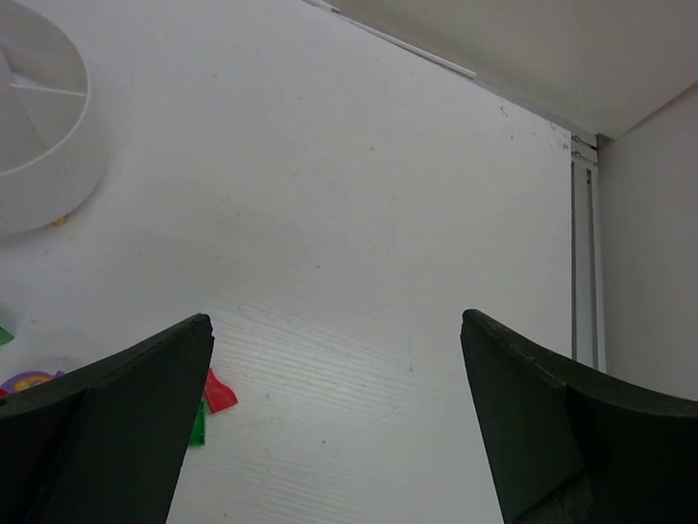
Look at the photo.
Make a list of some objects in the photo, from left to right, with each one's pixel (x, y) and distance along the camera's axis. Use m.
1. white round container: [52, 150], 0.254 m
2. red block: [219, 396], 0.312 m

